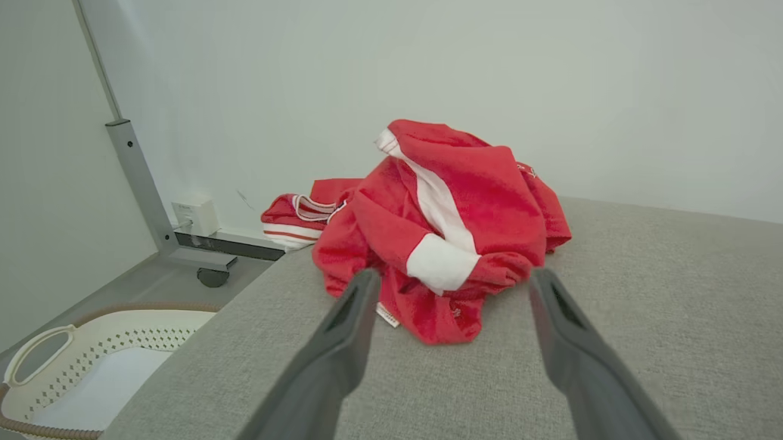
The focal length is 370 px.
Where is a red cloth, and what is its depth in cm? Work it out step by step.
Position in the image: (449, 220)
Endpoints: (385, 308), (504, 146)
Apparent span = √((504 − 385)² + (308 − 146)²) = 201 px
Physical span ≈ 15.2 cm
Distance = focal length × physical span / apparent span = 370 × 15.2 / 201 = 28.0 cm
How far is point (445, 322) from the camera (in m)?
0.24
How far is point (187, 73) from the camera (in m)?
0.74
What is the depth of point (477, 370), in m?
0.22
